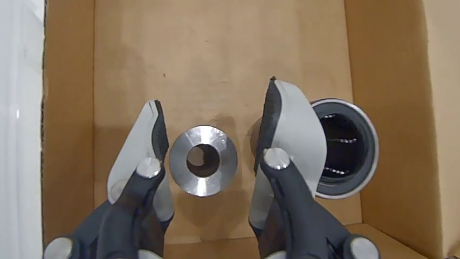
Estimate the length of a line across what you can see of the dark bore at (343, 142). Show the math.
Real span ≈ 3.3 cm
Edge pixels: (342, 115), (345, 177)
Span in pixels = √((345 − 342)² + (177 − 115)²) = 62 px
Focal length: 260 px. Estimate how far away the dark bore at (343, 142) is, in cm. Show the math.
Distance from the camera = focal length × real span / span in pixels = 260 × 3.3 / 62 = 13.8 cm
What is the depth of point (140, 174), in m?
0.086
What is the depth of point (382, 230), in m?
0.182
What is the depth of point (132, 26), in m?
0.193
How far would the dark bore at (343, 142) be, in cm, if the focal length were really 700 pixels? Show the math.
Distance from the camera = focal length × real span / span in pixels = 700 × 3.3 / 62 = 37.3 cm
